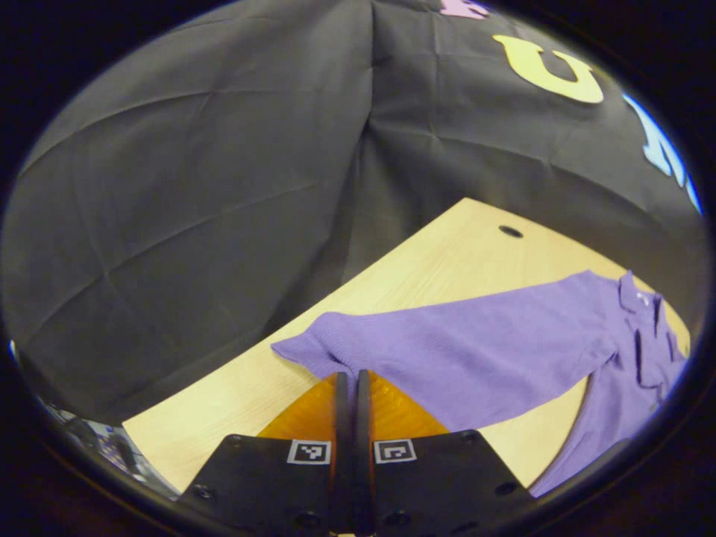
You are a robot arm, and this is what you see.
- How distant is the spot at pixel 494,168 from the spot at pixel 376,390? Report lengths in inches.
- About 27.4 in.
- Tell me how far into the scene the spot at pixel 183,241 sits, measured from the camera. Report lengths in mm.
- That's 411 mm.
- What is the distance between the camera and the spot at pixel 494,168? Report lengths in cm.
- Approximately 54.2 cm.
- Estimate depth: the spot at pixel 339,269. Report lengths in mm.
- Somewhere near 969 mm.
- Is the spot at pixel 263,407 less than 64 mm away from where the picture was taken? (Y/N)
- N
